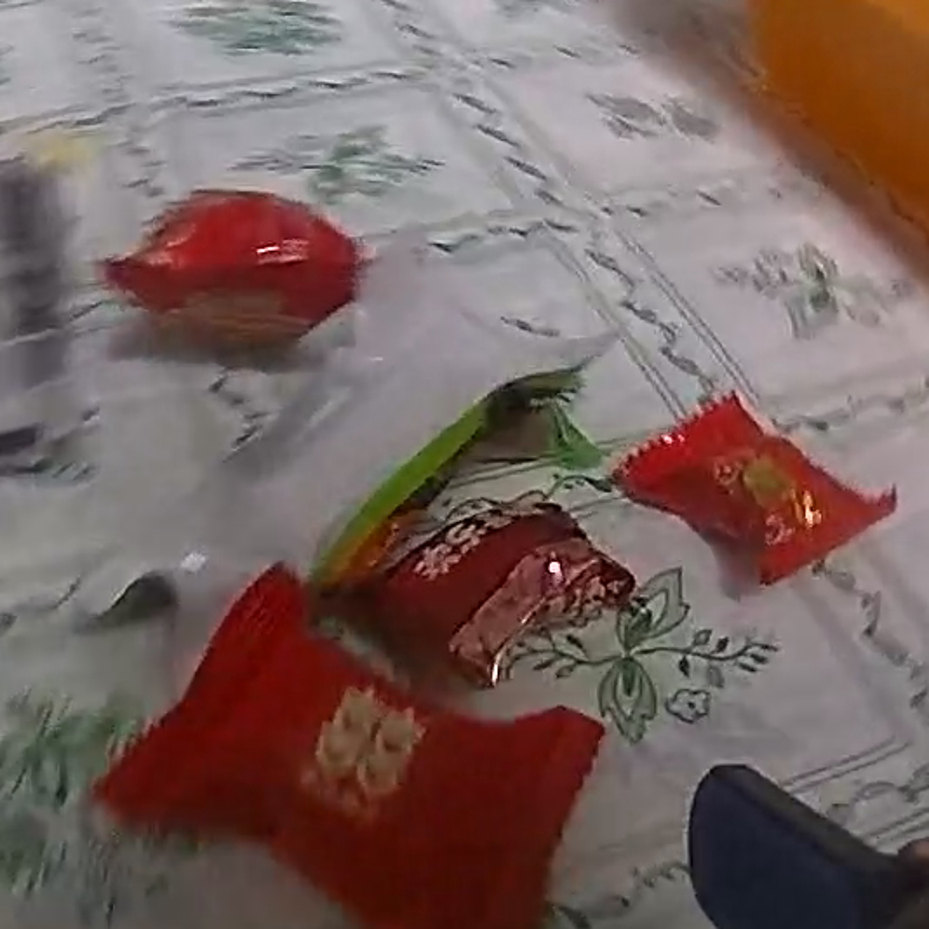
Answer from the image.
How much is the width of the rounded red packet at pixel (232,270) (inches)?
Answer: 1.6
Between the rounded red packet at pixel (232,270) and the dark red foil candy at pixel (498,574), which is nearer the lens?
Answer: dark red foil candy
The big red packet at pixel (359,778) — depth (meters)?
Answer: 0.185
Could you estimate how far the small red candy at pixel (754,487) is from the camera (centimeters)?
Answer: 23.9
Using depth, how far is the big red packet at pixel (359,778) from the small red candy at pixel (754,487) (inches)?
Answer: 4.1
